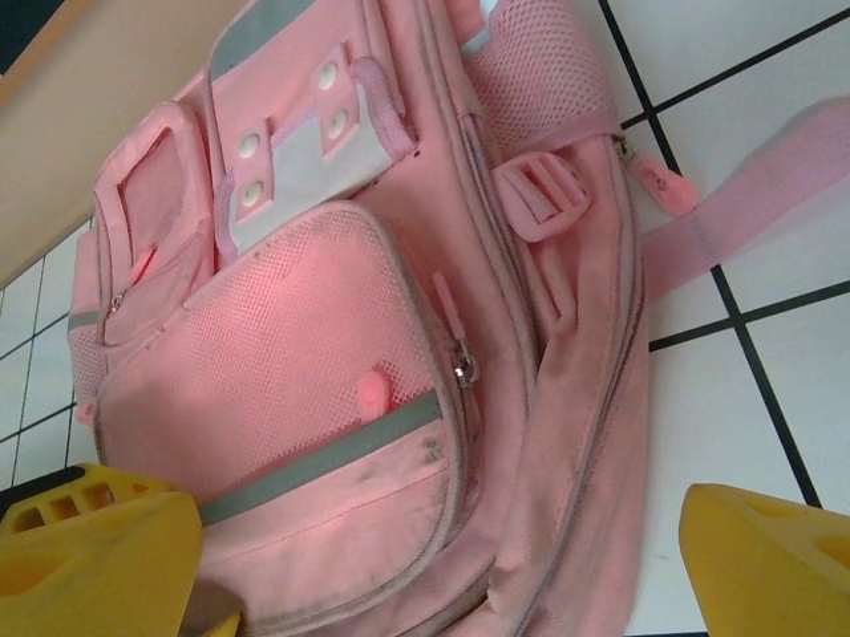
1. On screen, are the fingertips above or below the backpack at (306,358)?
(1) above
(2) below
2
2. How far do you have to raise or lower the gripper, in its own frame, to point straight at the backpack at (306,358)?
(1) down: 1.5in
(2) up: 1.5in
1
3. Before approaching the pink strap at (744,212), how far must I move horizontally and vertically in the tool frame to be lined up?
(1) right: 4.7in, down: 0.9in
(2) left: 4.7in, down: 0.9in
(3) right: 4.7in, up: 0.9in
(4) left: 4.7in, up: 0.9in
3
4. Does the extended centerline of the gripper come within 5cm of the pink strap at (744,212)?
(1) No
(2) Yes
1
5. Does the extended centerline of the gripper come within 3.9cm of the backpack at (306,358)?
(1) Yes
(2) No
2
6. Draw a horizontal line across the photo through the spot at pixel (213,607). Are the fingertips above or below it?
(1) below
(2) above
2
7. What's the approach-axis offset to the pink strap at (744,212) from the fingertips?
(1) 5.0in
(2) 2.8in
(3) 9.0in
1
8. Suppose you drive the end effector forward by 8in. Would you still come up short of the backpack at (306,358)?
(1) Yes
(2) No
2
